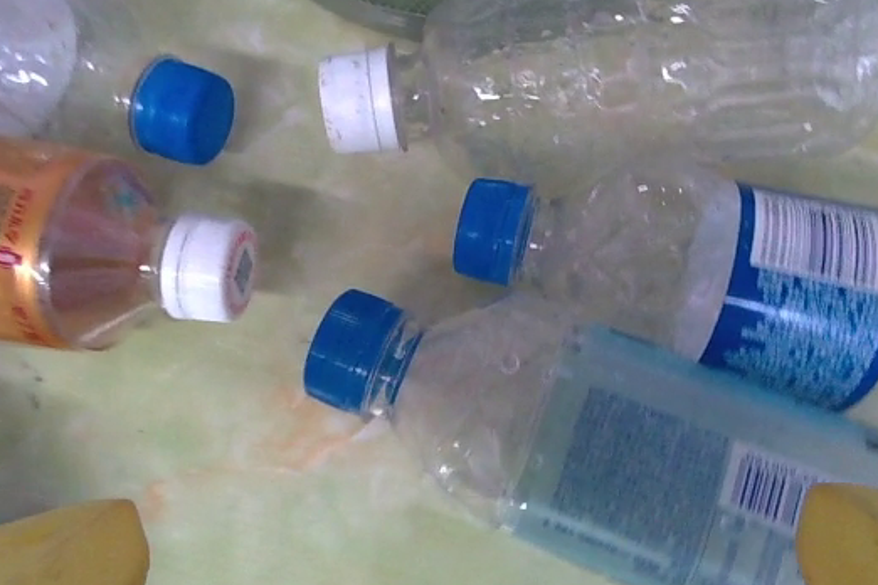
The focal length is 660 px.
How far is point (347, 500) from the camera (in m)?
0.195
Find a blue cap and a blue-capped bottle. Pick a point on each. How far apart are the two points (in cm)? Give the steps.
Blue cap: at (180, 103), depth: about 19.1 cm
Blue-capped bottle: at (648, 468), depth: about 14.3 cm
Offset in the image plane: about 15.4 cm
Depth offset = 19.1 - 14.3 = 4.8 cm
Total distance = sqrt(offset in the image plane^2 + depth offset^2) = sqrt(15.4^2 + 4.8^2) = 16.1 cm
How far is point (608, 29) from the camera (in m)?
0.177
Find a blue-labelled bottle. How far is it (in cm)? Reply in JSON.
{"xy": [831, 301], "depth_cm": 15.5}
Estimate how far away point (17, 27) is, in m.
0.185
